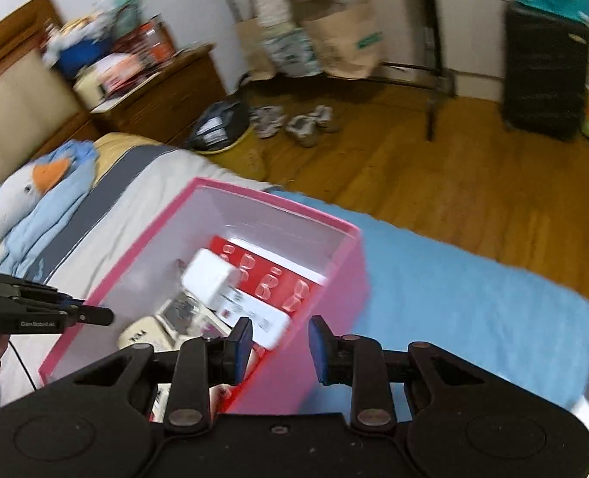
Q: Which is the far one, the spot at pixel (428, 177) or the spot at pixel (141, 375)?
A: The spot at pixel (428, 177)
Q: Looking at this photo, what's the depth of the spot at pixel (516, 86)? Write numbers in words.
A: Ninety centimetres
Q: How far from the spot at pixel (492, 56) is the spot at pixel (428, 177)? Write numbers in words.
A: Seventy-one centimetres
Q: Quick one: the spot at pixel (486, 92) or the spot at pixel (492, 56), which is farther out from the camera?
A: The spot at pixel (486, 92)
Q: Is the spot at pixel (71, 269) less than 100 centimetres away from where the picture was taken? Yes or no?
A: Yes
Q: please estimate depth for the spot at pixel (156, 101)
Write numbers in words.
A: Ninety-one centimetres
